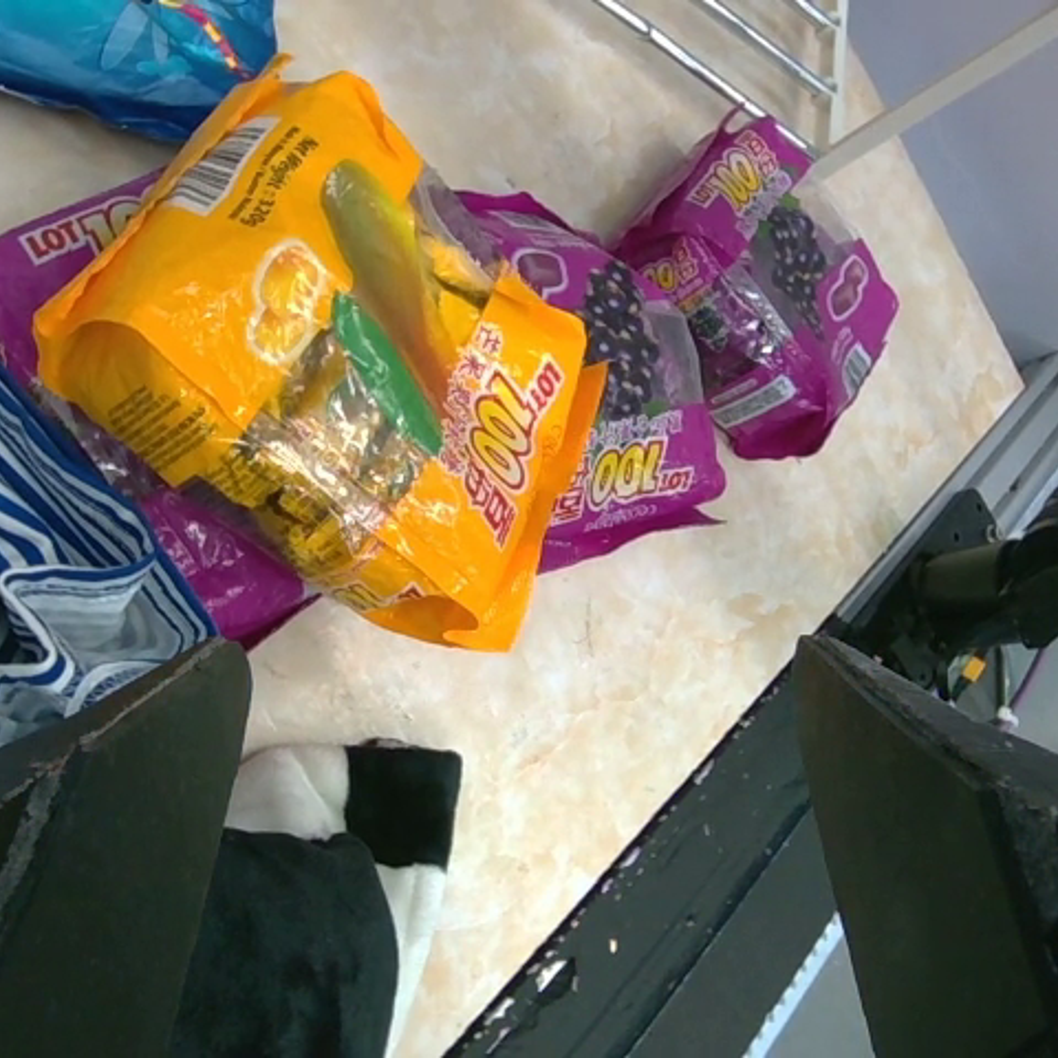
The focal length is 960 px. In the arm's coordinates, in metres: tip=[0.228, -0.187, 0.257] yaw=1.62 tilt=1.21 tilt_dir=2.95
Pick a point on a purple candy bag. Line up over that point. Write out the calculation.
Purple candy bag: at (739, 243)
Where the gripper would land: (169, 734)
Gap right in the picture ≈ 0.236 m
Gap up in the picture ≈ 0.244 m
Picture right, in the arm's axes = (cos(yaw), sin(yaw)) = (cos(1.62), sin(1.62)) = (-0.049, 0.999)
Picture up, in the arm's axes = (-sin(yaw), cos(yaw)) = (-0.999, -0.049)
Move = gap right * picture right + gap up * picture up = 0.236 * (-0.049, 0.999) + 0.244 * (-0.999, -0.049) = (-0.255, 0.224) m
New position = tip + move = (0.228, -0.187) + (-0.255, 0.224) = (-0.027, 0.037) m
Distance to move = sqrt((-0.255)^2 + 0.224^2) = 0.339 m
Lined up before moving (within 0.02 m)? 0.339 >= 0.02, so no
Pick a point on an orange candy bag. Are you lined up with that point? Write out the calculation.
Orange candy bag: at (311, 351)
Where the gripper would land: (169, 734)
Gap right in the picture ≈ 0.003 m
Gap up in the picture ≈ 0.102 m
Picture right, in the arm's axes = (cos(yaw), sin(yaw)) = (cos(1.62), sin(1.62)) = (-0.049, 0.999)
Picture up, in the arm's axes = (-sin(yaw), cos(yaw)) = (-0.999, -0.049)
Move = gap right * picture right + gap up * picture up = 0.003 * (-0.049, 0.999) + 0.102 * (-0.999, -0.049) = (-0.102, -0.002) m
New position = tip + move = (0.228, -0.187) + (-0.102, -0.002) = (0.126, -0.189) m
Distance to move = sqrt((-0.102)^2 + (-0.002)^2) = 0.102 m
Lined up (within 0.02 m)? 0.102 >= 0.02, so no
